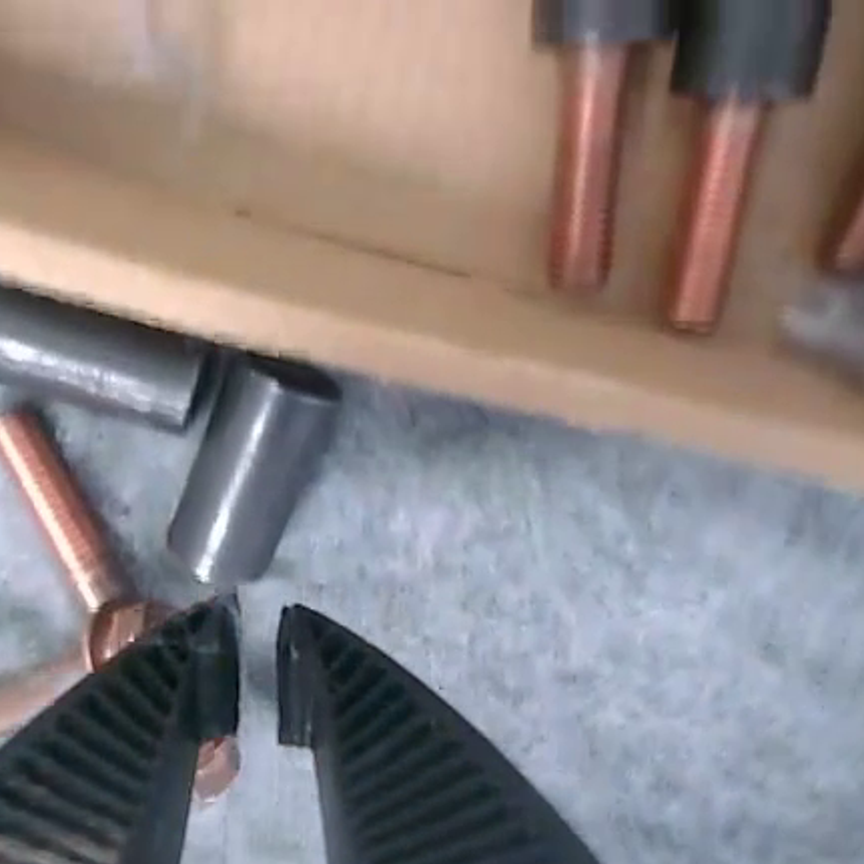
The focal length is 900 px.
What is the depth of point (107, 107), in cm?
13.2
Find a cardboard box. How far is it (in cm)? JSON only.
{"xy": [313, 181], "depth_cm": 13.5}
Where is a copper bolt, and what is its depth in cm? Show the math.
Pixel: (732, 129)
Edges: (687, 332), (737, 103)
Size in the image = sqrt((737 - 687)^2 + (332 - 103)^2) = 234 px
True size: about 3.1 cm
Distance from the camera = focal length * true size / size in the image = 900 * 3.1 / 234 = 11.9 cm
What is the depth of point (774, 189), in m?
0.13
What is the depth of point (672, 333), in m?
0.14
